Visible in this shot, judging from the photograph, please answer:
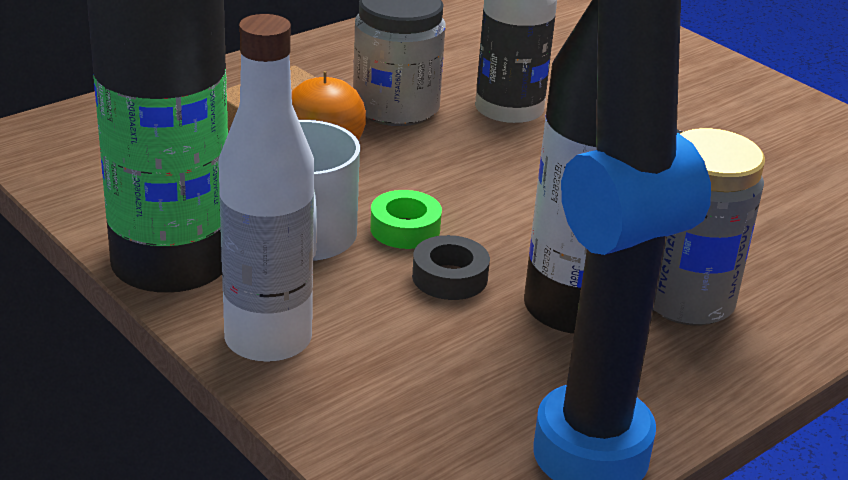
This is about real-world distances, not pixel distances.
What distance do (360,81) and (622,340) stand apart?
1.581 feet

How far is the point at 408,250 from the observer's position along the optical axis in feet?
3.33

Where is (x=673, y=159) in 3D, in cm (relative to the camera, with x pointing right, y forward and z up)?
(13.2, 70.8, 4.3)

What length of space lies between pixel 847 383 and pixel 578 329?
10.32 inches

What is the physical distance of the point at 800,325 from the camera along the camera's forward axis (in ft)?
3.15

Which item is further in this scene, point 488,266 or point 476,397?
point 488,266

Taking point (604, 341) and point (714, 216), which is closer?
point (604, 341)

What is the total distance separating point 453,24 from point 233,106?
0.32 m

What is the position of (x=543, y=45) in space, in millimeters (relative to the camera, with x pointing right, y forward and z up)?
(104, 1160, 169)

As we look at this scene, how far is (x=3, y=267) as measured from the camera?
145.1cm

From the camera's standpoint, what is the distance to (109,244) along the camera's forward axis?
961 mm

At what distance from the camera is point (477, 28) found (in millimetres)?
1355

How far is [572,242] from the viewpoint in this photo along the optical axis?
89.9 centimetres

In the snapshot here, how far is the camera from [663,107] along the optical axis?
0.69 m

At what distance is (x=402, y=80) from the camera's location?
3.753ft

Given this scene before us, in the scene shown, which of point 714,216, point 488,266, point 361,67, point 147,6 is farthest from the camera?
point 361,67

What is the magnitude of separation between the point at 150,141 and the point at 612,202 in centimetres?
34.0

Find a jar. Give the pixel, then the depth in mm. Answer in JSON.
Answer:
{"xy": [399, 59], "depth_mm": 1133}
